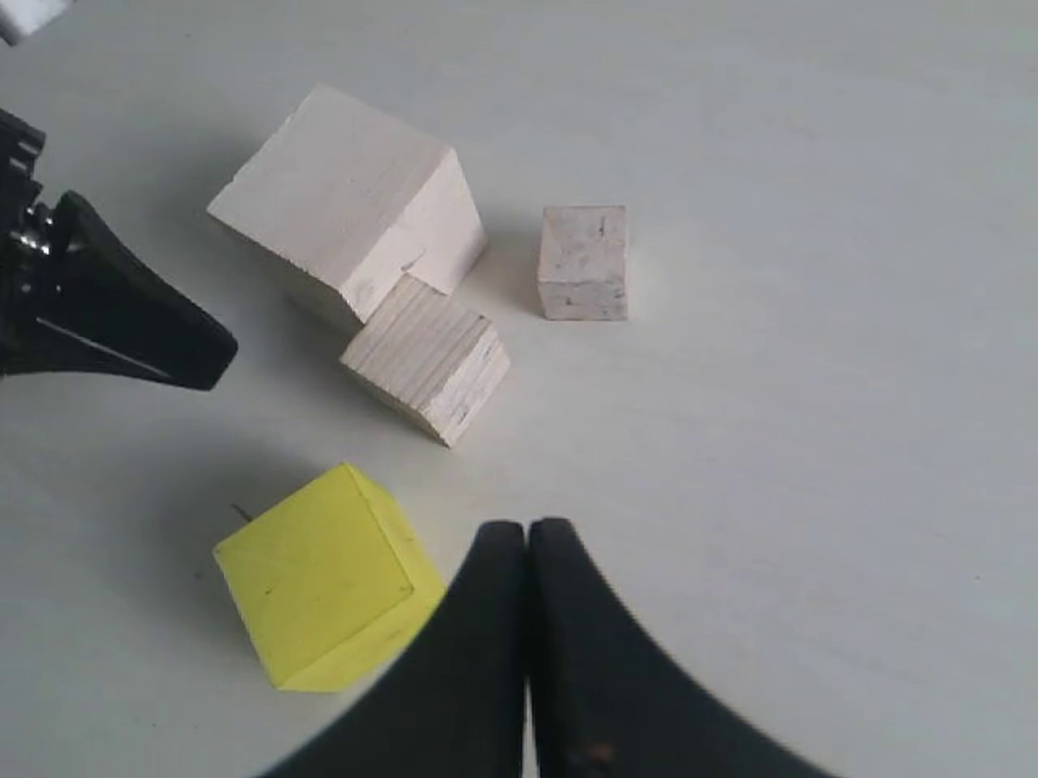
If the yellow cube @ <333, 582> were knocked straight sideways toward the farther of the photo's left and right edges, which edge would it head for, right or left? right
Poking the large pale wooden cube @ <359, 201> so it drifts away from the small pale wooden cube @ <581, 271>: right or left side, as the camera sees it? right
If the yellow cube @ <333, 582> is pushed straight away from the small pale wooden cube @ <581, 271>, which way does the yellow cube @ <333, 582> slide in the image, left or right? left
